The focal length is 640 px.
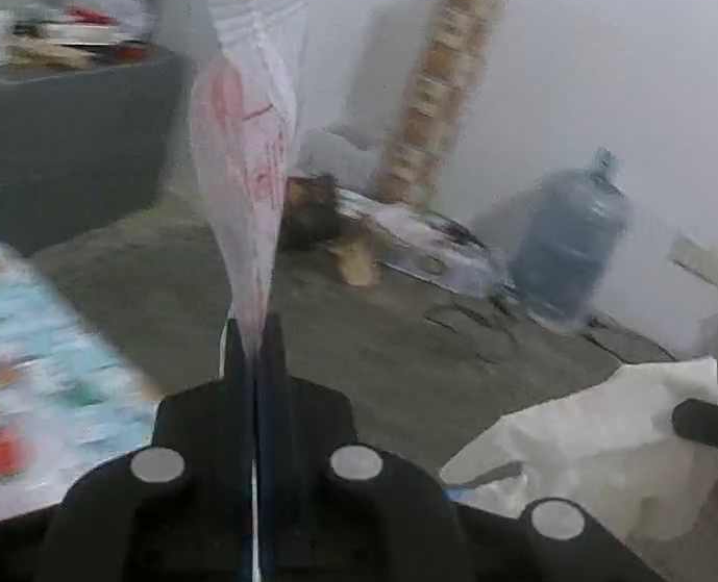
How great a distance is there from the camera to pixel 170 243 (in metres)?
1.464

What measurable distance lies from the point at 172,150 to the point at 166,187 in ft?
0.419

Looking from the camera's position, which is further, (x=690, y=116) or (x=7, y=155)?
(x=690, y=116)

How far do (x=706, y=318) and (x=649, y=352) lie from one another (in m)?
0.219

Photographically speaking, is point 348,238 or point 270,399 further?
point 348,238

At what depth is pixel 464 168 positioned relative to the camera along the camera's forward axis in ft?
6.262

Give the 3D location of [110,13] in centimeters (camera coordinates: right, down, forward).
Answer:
(-57.6, -65.1, 133.2)

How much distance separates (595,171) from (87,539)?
1.794 metres

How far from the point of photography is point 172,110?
144.0 centimetres

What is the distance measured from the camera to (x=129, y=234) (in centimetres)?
143.1

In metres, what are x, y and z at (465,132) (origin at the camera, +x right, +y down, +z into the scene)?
(0.326, -0.462, 1.873)

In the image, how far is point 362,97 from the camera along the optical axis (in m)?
1.965

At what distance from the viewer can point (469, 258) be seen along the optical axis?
1.719 m

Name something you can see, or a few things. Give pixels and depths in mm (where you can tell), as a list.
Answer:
- grey cabinet [45,130]: 1091 mm
- white bag [587,454]

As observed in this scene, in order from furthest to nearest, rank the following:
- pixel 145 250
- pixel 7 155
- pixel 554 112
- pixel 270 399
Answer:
pixel 554 112 → pixel 145 250 → pixel 7 155 → pixel 270 399

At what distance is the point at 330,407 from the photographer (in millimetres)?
95

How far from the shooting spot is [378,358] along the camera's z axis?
54.08 inches

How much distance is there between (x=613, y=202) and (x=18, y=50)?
4.907 feet
